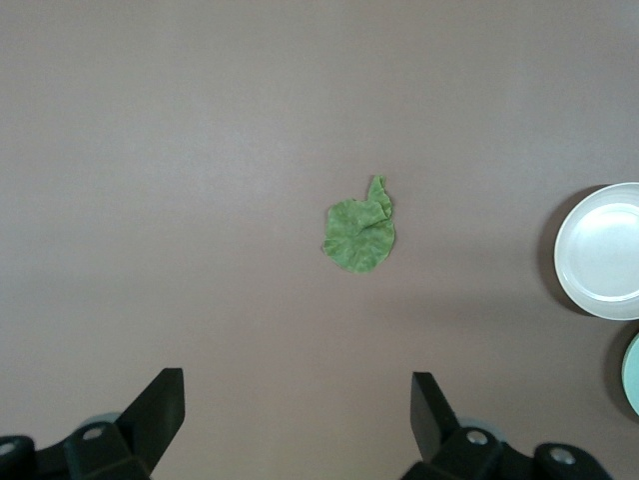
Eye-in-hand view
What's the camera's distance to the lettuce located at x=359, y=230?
23.1 in
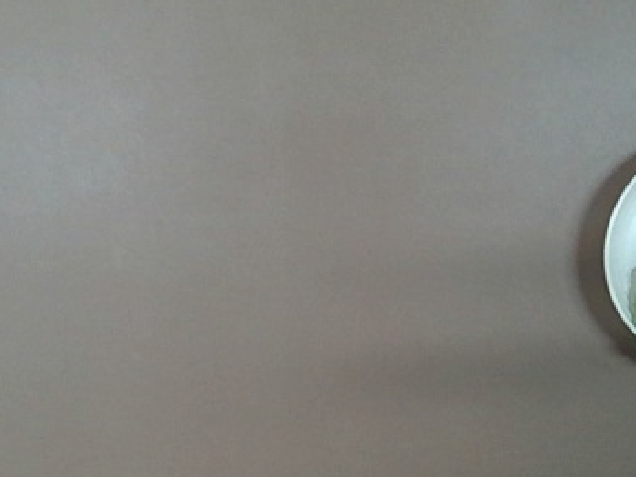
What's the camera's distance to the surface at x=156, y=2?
23.4 in
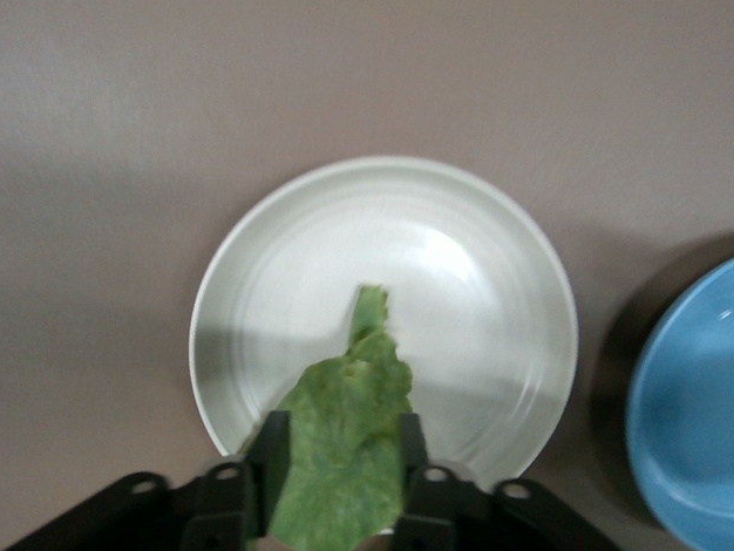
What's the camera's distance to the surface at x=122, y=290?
9.5 in
